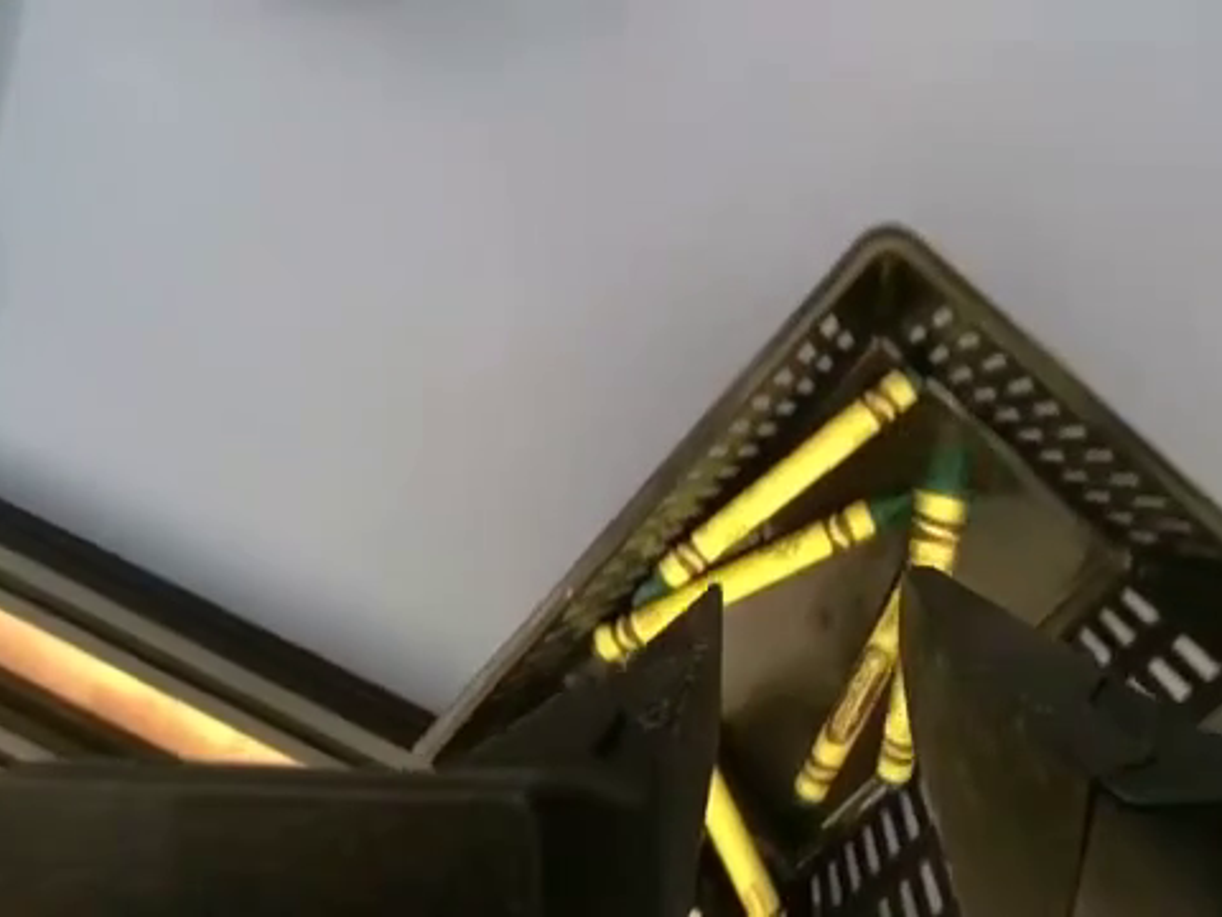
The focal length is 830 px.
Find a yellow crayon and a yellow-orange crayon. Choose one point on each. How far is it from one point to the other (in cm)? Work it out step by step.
Yellow crayon: pixel (864, 518), depth ≈ 20.7 cm
Yellow-orange crayon: pixel (879, 406), depth ≈ 19.7 cm
Offset across the image ≈ 2.7 cm
Depth offset = 20.7 - 19.7 = 1.0 cm
Total distance = sqrt(offset across the image^2 + depth offset^2) = sqrt(2.7^2 + 1.0^2) = 2.9 cm
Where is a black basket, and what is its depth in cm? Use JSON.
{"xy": [1106, 551], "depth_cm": 20.8}
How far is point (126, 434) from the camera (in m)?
0.24
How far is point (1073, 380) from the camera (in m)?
0.15
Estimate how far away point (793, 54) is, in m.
0.20
